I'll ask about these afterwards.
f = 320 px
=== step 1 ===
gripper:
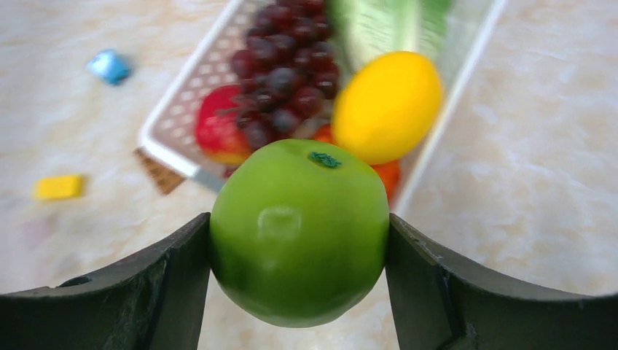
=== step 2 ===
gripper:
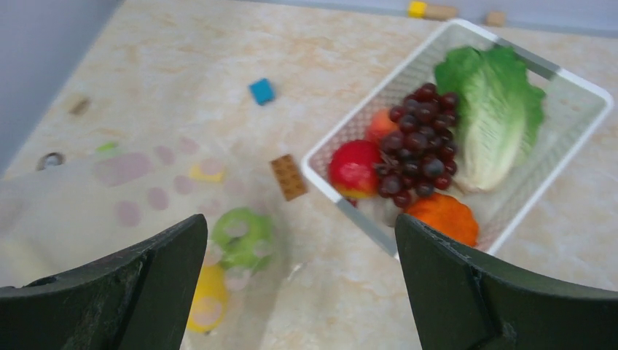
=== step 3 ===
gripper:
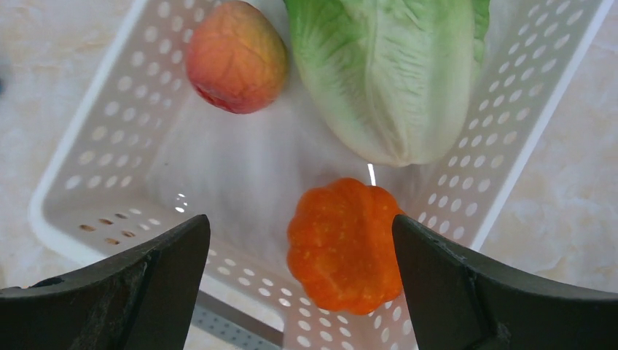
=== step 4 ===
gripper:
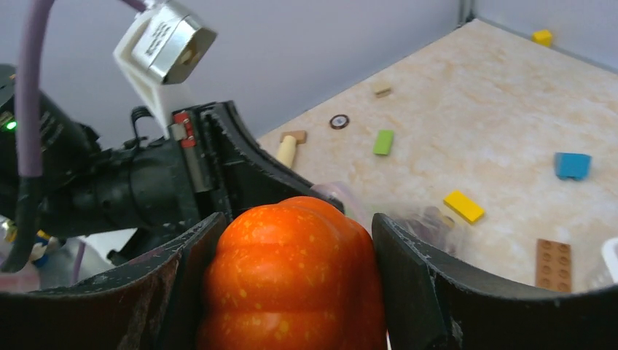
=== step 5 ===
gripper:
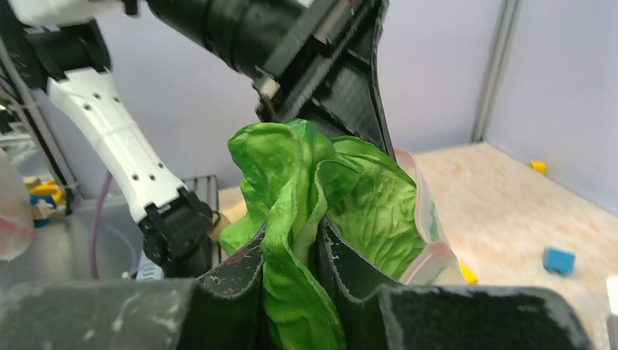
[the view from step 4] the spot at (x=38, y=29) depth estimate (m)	0.140
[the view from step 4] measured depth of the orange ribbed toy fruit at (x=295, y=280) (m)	0.084
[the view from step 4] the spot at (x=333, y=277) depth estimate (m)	0.090
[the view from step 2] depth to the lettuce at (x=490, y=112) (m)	0.344
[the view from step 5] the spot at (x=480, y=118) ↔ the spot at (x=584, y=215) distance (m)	0.366
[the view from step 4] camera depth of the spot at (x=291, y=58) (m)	0.648
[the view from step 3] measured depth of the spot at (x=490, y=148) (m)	0.185
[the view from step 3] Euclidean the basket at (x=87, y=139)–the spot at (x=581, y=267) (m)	0.352
